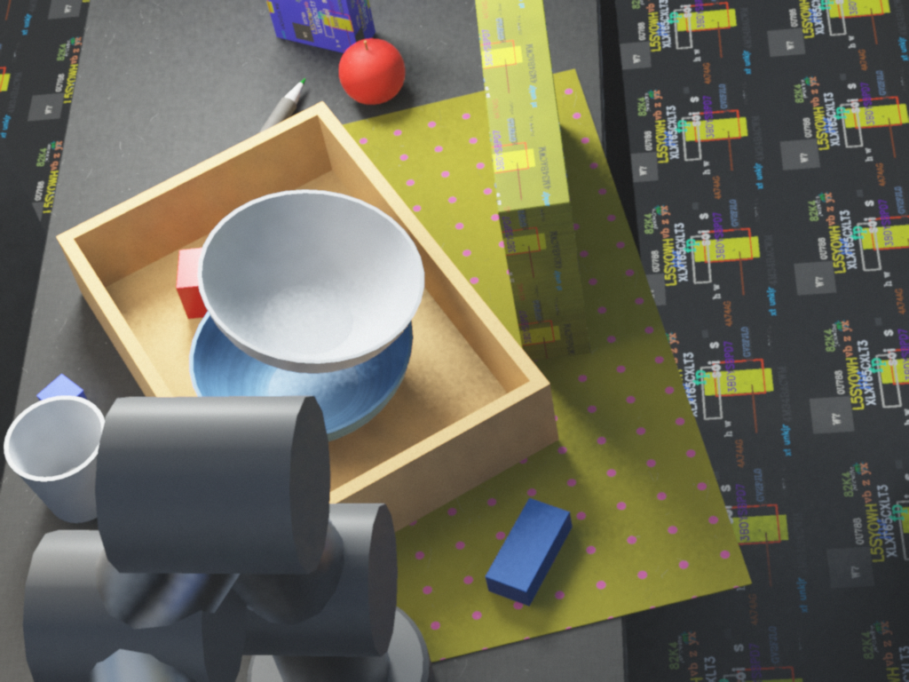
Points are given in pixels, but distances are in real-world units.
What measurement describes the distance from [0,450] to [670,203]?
1213 mm

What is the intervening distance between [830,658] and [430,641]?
3.649 feet

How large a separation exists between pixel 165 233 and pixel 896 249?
1.42 m

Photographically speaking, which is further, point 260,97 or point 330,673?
point 260,97

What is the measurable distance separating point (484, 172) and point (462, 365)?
21.7 centimetres

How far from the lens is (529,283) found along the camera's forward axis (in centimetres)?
158.9

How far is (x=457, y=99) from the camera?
1.86 metres

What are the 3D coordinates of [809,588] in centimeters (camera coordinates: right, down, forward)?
(45.0, 31.4, 257.1)

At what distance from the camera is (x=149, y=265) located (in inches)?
70.33

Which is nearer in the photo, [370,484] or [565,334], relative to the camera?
[370,484]

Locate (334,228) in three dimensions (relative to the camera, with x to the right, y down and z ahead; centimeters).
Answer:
(-9.9, -9.3, 167.4)

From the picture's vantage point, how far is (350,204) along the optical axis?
5.449 ft

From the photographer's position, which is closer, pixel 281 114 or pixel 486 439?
pixel 486 439

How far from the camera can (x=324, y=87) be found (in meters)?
1.90

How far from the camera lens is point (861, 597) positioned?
2.55 metres

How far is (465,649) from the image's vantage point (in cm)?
151.0

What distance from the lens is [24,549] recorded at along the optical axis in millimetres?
1623
